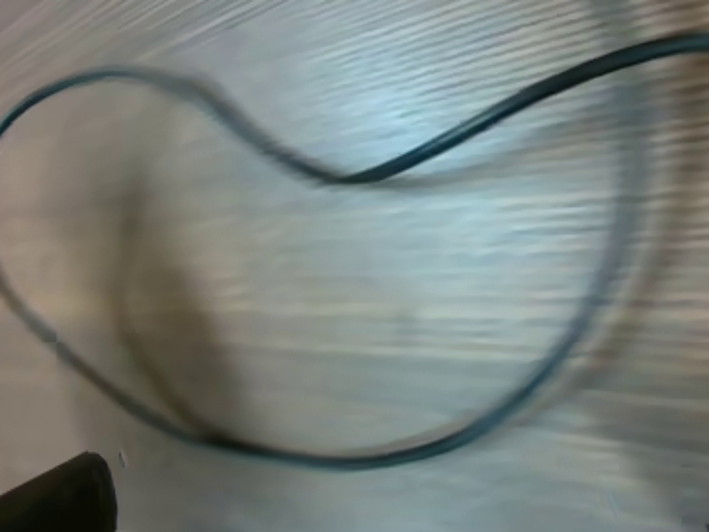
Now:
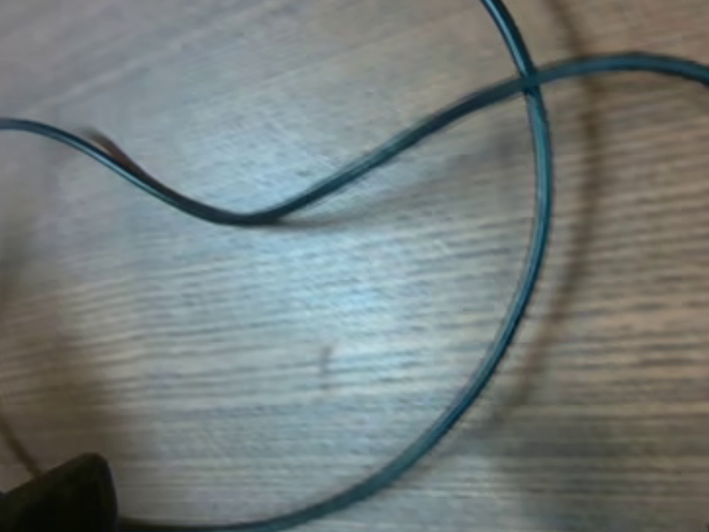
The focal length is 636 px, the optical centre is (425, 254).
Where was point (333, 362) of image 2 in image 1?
[411, 323]
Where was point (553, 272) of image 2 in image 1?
[639, 258]
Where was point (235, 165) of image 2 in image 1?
[329, 120]
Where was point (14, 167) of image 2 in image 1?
[135, 108]
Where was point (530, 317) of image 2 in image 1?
[609, 303]
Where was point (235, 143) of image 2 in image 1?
[329, 98]
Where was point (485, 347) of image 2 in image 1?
[560, 325]
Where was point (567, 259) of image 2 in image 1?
[655, 245]
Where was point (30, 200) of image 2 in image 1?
[148, 141]
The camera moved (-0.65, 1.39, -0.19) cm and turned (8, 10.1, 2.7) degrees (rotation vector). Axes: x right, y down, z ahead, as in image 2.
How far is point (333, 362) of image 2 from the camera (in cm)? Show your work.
Same point in image 1: (411, 323)
Lens distortion: small
With the camera's turn undone = (411, 323) rotated by (-8, -10.1, -2.7) degrees = (301, 421)
Disparity in y = 421 - 362 = 59 px
Pixels from centre = 421 - 254 = 167 px
Depth = (focal length × move down - pixels from centre × move ahead) / disparity = (636 × 1.39 - 167 × (-0.19)) / 59 = (884.04 - (-31.73)) / 59 = 915.77 / 59 = 15.5 cm
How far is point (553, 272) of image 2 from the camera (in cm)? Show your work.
Same point in image 1: (639, 258)
Lens distortion: small
With the camera's turn undone = (639, 258) rotated by (-8, -10.1, -2.7) degrees = (523, 338)
Disparity in y = 338 - 272 = 66 px
Pixels from centre = 338 - 254 = 84 px
Depth = (focal length × move down - pixels from centre × move ahead) / disparity = (636 × 1.39 - 84 × (-0.19)) / 66 = (884.04 - (-15.96)) / 66 = 900 / 66 = 13.6 cm
